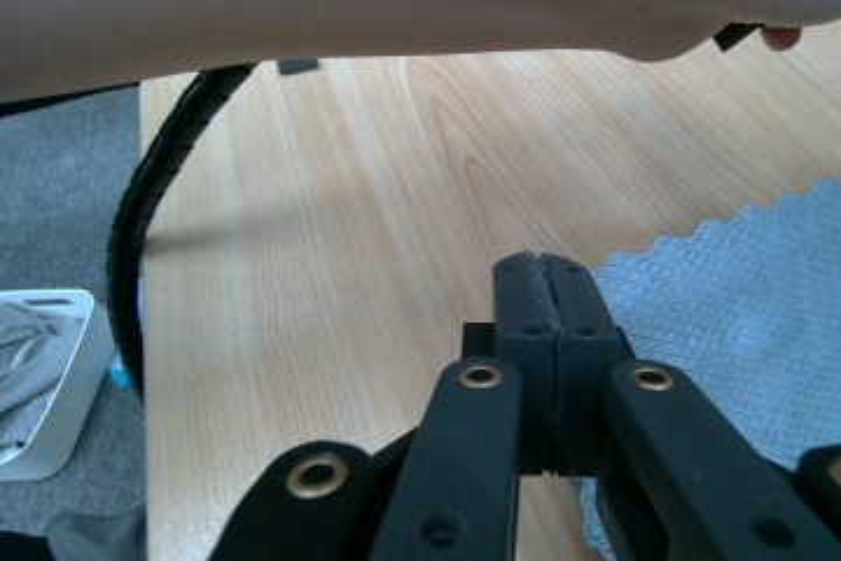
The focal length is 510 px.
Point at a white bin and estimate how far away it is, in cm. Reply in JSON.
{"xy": [45, 386], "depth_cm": 79.9}
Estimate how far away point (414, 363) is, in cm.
17.3
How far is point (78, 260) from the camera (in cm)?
96.0
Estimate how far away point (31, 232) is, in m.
0.993
